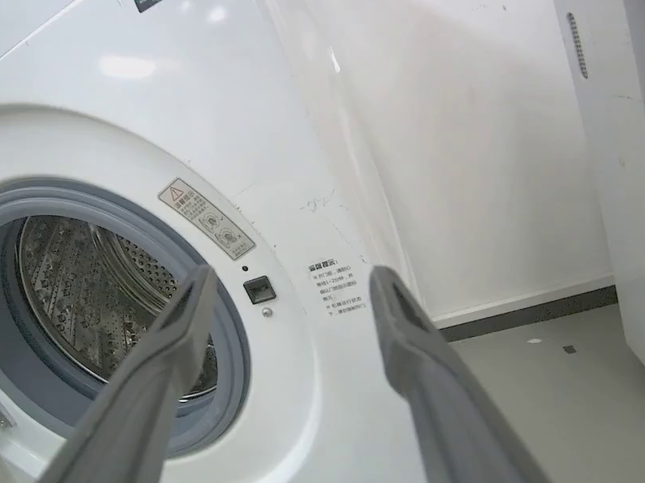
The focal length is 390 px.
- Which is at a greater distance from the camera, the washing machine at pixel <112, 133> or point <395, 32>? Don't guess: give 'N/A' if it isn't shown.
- point <395, 32>
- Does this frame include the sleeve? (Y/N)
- N
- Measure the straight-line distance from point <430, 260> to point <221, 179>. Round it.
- around 0.64 m
